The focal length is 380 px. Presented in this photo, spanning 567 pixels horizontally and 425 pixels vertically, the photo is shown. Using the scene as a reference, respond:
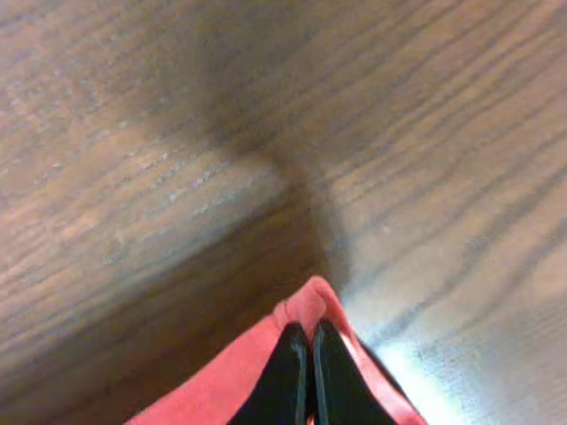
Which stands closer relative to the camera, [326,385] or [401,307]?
[326,385]

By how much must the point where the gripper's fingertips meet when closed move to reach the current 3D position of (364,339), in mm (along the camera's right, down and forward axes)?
(29, 20, 69)

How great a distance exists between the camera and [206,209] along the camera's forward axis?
0.154m

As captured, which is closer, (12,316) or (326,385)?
(326,385)

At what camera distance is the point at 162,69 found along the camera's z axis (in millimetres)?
144

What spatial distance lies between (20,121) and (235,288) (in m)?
0.103

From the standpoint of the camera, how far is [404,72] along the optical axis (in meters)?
0.143

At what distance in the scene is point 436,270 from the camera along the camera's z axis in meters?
0.158

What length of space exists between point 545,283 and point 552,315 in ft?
0.053

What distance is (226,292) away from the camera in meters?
0.160

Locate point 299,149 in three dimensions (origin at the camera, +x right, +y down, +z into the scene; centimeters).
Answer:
(0.6, -2.5, 14.9)

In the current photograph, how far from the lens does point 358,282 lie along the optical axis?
159mm

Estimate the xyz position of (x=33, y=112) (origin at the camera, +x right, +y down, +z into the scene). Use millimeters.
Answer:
(-92, -37, 147)

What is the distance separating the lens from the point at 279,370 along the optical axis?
0.232 ft

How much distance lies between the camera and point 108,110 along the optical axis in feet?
0.481

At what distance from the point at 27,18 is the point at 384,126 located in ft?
0.443

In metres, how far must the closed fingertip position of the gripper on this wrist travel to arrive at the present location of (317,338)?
0.015

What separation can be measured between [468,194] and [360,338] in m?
0.076

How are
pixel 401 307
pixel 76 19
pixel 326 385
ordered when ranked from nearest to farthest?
pixel 326 385 < pixel 76 19 < pixel 401 307

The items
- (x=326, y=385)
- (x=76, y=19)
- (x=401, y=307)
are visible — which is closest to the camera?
(x=326, y=385)

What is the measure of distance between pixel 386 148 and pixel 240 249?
0.071 m

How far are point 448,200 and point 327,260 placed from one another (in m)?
0.055

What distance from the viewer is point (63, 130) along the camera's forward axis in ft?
0.486

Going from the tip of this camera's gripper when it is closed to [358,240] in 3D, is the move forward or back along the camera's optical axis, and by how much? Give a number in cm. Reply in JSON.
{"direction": "forward", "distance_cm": 6.1}

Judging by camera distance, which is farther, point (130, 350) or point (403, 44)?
point (130, 350)

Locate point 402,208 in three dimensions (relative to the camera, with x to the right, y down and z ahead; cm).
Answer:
(4.8, -0.2, 15.3)

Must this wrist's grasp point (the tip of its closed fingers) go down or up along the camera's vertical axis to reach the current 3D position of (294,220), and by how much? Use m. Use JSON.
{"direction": "up", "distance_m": 0.031}
